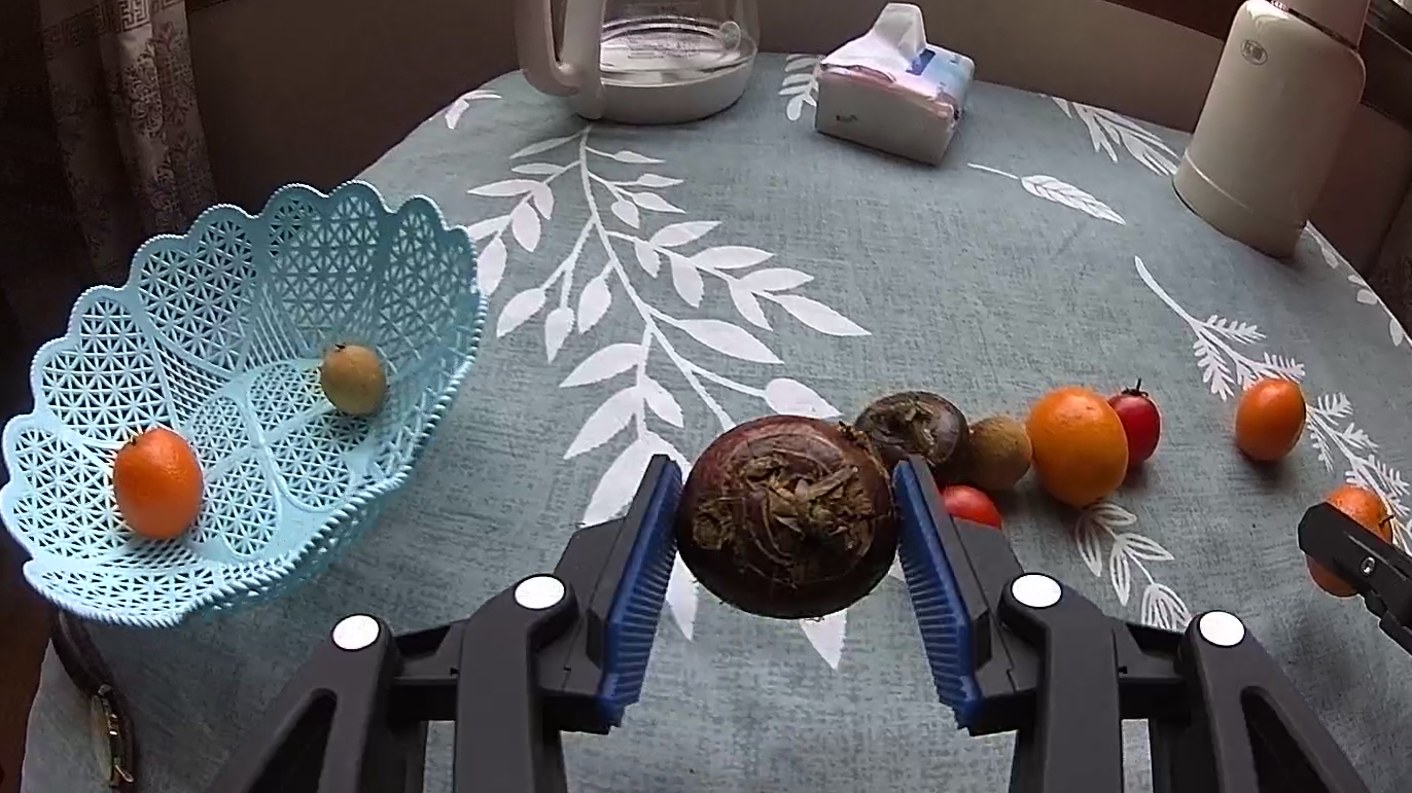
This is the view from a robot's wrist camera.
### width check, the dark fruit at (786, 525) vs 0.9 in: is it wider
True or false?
true

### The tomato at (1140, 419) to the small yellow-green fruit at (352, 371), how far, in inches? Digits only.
11.9

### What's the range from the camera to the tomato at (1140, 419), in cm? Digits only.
22.0

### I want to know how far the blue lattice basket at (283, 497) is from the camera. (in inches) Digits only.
6.4

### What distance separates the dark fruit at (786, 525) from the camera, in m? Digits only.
0.101

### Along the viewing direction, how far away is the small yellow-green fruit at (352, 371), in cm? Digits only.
19.4

